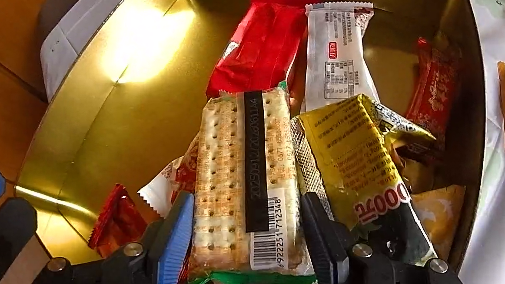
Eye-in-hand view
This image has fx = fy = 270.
### To narrow the gap between the cracker pack and the yellow packet at <357, 155> by nudging only the yellow packet at <357, 155>, which side of the yellow packet at <357, 155> do you touch, left or right, in the camera's view?
A. left
B. right
B.

### Suppose an object were set at the exact midpoint of the yellow packet at <357, 155> and the cracker pack. Would it show up right of the yellow packet at <357, 155> in the image?
A. yes
B. no
B.

### If you stood facing the lens, would the long red packet at <261, 46> be on your right compared to the white packet at <337, 59>?
A. yes
B. no
A.

### Which side of the long red packet at <261, 46> needs a block so the white packet at <337, 59> can't slide sideways into it, left or right, from the camera's view?
A. right
B. left
A.

